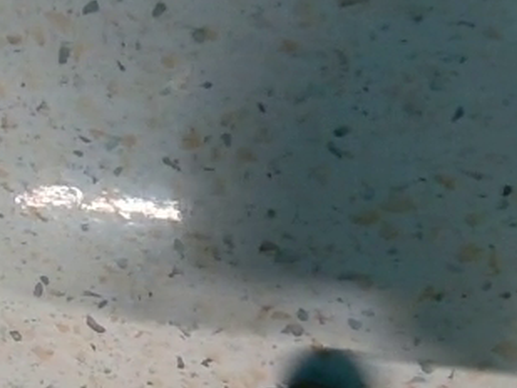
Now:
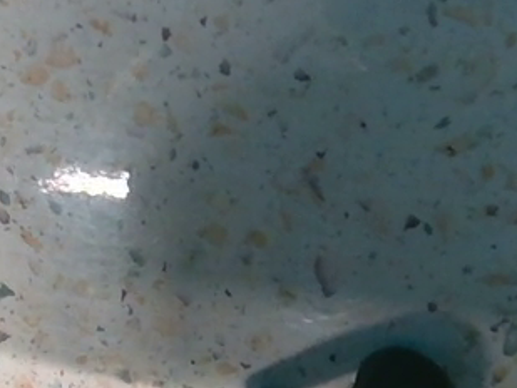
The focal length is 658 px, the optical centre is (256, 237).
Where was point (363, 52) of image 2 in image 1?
out of view
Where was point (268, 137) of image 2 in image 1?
out of view
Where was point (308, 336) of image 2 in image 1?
out of view
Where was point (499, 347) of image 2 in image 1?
out of view
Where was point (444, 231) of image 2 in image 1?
out of view
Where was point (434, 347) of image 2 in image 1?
out of view
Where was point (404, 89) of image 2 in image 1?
out of view
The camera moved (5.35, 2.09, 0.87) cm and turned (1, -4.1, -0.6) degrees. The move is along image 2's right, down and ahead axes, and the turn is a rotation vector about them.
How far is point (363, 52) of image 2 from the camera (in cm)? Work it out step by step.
In image 1: out of view, so can't triangulate
Depth ≈ 7.6 cm
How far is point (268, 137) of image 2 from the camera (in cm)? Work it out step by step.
In image 1: out of view, so can't triangulate
Depth ≈ 8.4 cm
